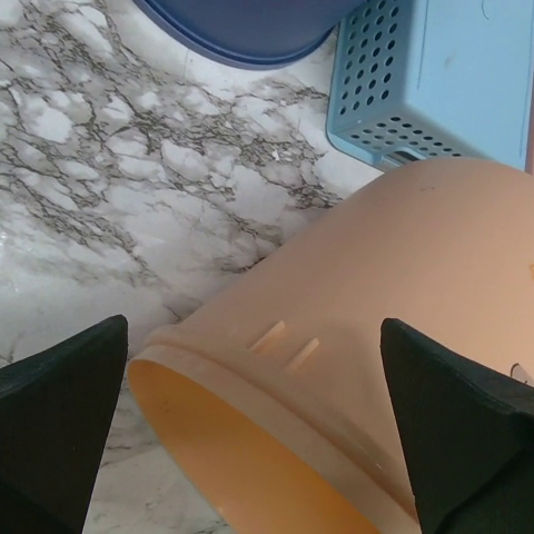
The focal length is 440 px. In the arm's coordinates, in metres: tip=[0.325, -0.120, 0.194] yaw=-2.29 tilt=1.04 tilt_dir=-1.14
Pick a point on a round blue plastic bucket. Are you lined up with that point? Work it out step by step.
Round blue plastic bucket: at (245, 33)
Spot straight below the gripper: (221, 323)
Offset right in the picture ≈ 0.084 m
Offset up in the picture ≈ 0.202 m
Picture right, in the arm's axes = (cos(yaw), sin(yaw)) = (cos(-2.29), sin(-2.29)) = (-0.659, -0.752)
Picture up, in the arm's axes = (-sin(yaw), cos(yaw)) = (0.752, -0.659)
Move = offset right × picture right + offset up × picture up = 0.084 × (-0.659, -0.752) + 0.202 × (0.752, -0.659) = (0.097, -0.196) m
Goal = tip + move = (0.325, -0.120) + (0.097, -0.196) = (0.422, -0.316) m
Length of the move = √(0.097² + (-0.196)²) = 0.219 m
Lined up (within 0.02 m)? 0.219 ≥ 0.02, so no
